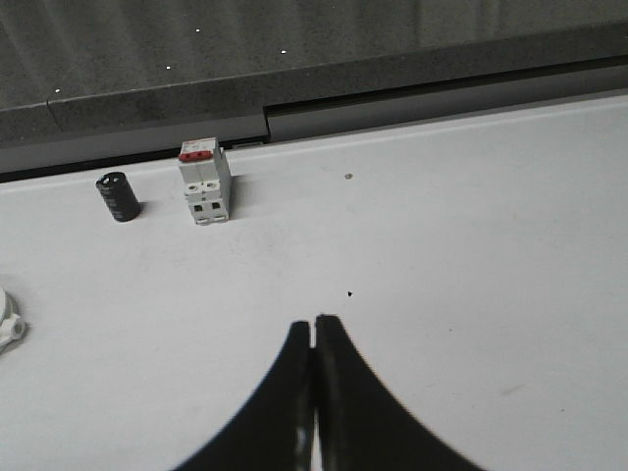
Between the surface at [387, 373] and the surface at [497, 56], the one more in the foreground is the surface at [387, 373].
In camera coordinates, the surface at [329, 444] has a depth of 8 centimeters.
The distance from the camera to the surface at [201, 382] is 36 centimeters.
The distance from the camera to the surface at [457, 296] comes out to 39 centimeters.
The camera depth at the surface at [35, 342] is 41 centimeters.
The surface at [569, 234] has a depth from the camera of 43 centimeters.
